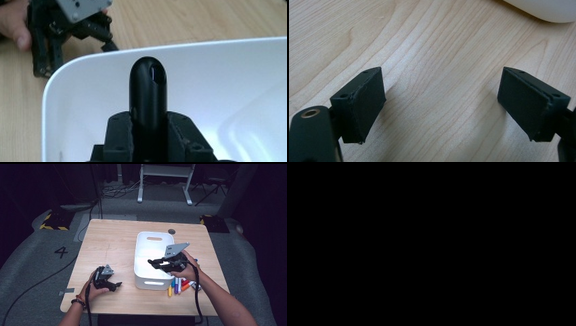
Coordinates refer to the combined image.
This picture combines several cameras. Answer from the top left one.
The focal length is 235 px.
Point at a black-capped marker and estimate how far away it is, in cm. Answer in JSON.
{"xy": [148, 101], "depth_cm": 9.7}
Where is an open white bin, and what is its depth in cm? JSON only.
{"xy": [276, 82], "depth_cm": 24.0}
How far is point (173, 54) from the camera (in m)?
0.179
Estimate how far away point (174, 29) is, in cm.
41.5
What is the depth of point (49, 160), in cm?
12.9
